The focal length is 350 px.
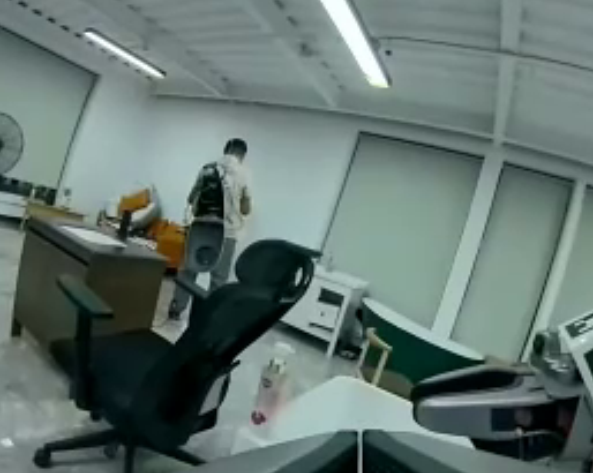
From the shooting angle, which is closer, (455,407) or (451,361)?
(455,407)

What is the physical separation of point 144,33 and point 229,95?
1492 millimetres

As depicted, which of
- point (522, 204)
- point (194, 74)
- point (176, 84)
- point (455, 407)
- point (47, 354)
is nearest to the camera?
point (455, 407)

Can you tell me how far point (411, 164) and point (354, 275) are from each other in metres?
1.421

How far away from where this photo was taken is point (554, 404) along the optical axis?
192 mm

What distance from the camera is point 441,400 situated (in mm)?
226

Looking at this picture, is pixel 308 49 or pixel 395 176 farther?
pixel 395 176

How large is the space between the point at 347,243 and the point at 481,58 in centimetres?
234.1

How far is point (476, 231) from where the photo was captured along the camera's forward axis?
3276mm

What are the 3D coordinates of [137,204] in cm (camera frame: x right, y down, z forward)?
(-235.9, -49.5, 510.6)

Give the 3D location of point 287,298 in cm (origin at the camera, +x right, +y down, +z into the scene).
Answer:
(-2.9, 17.7, 98.8)

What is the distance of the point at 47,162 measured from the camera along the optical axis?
4871 mm

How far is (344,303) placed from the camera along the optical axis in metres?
3.376

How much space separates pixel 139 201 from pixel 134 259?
3.802 meters

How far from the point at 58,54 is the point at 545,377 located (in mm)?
6219

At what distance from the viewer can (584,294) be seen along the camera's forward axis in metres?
2.748

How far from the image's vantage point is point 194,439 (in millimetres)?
1523

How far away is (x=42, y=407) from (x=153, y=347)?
664 millimetres

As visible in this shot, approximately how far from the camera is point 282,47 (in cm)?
305.0

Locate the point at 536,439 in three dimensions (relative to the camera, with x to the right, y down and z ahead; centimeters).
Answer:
(17.5, 15.1, 19.5)

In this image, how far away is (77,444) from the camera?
1.073 meters

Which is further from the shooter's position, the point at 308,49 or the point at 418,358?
the point at 308,49

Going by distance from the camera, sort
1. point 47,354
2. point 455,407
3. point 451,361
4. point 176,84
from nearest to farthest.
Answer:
point 455,407 < point 47,354 < point 451,361 < point 176,84
